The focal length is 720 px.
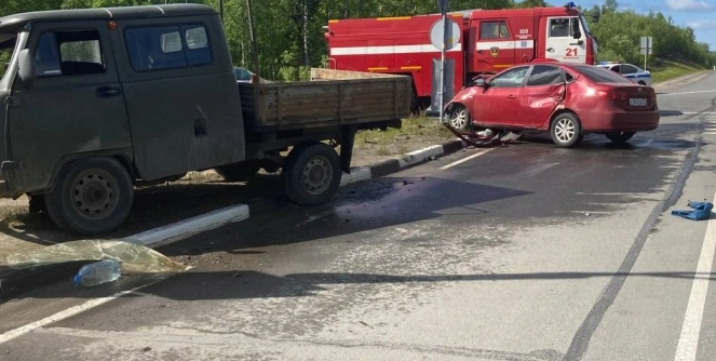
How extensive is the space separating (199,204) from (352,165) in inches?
124

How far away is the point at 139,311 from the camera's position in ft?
17.0

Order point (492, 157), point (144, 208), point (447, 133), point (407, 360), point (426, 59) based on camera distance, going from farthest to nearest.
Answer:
point (426, 59) > point (447, 133) > point (492, 157) > point (144, 208) > point (407, 360)

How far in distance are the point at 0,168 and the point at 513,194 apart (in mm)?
6023

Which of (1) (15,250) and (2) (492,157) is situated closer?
(1) (15,250)

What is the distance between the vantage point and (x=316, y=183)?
8895mm

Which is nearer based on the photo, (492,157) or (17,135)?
(17,135)

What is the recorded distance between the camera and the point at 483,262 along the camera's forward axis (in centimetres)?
622

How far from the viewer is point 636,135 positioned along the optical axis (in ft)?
51.4

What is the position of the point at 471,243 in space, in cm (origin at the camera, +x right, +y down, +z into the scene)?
(109, 61, 689)

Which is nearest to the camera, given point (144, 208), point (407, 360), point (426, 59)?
point (407, 360)

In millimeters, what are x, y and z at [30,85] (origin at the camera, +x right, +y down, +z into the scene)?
(-2934, -847, 6451)

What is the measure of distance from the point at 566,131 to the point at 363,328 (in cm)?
980

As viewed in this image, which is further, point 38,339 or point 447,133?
point 447,133

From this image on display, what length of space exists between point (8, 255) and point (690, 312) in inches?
219

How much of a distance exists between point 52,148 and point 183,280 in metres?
1.88

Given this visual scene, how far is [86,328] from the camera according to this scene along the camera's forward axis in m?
4.87

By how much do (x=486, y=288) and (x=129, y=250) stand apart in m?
3.17

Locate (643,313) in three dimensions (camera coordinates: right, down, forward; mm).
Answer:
(1932, 904, 4823)

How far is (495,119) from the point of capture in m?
14.4

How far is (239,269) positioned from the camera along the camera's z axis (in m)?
6.18

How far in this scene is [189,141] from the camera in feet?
24.5

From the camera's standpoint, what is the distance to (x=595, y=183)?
10001 mm
